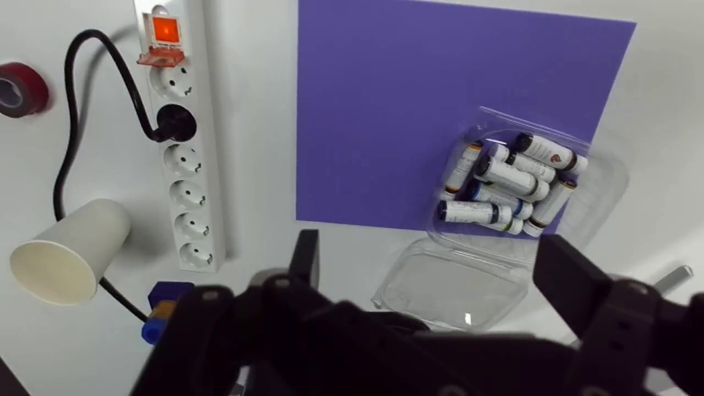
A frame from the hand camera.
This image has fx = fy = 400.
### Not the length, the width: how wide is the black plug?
around 3.7 cm

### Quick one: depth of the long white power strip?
around 44.1 cm

